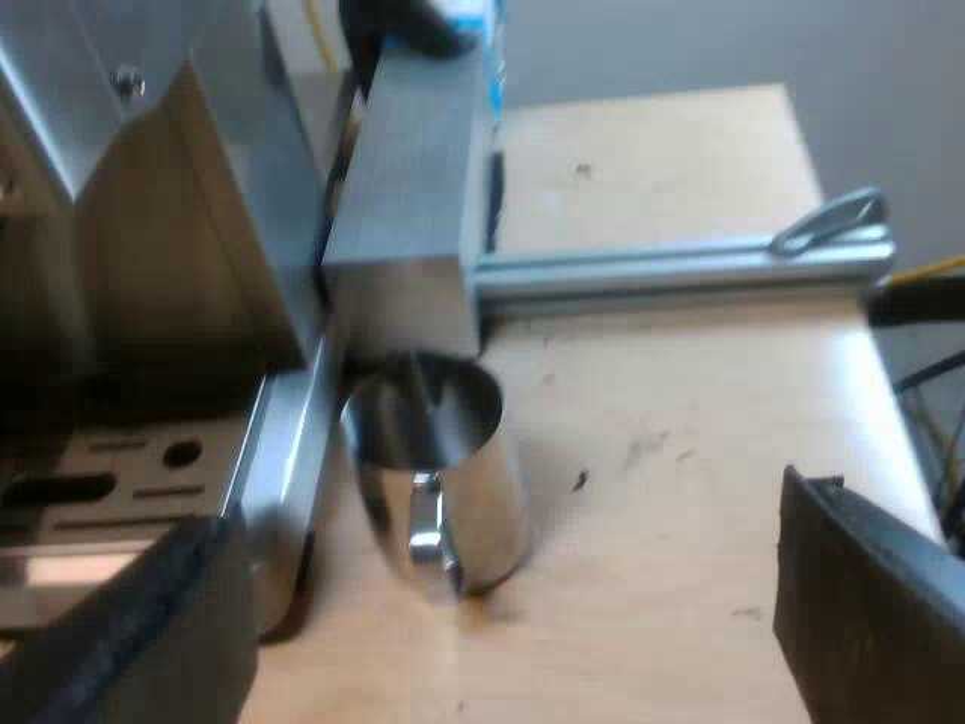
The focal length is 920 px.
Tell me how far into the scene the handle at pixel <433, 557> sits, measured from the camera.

35.7 cm.

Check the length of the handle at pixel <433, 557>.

4.3 cm.

